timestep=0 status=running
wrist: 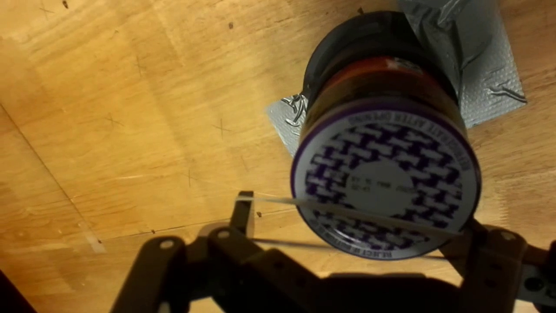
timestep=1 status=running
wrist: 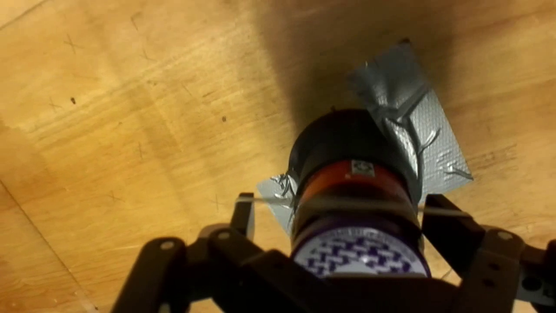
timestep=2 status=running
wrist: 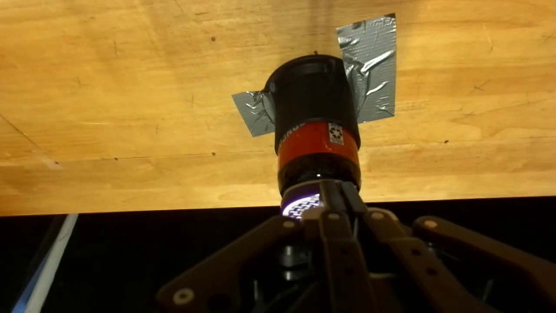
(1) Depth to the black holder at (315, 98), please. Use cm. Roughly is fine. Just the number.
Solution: 28
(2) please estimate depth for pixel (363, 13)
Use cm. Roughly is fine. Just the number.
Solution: 26
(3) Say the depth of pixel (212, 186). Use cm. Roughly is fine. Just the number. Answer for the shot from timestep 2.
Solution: 49
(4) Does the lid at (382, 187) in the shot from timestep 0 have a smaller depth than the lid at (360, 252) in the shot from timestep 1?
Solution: Yep
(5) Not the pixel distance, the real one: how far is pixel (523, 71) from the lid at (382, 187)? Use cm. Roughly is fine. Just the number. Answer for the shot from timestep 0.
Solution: 16
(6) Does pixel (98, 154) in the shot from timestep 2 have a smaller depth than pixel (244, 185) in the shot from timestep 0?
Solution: Nope
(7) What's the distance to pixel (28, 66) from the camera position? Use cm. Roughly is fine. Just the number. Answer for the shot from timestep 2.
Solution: 31
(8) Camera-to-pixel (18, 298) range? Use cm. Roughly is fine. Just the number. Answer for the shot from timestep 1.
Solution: 42
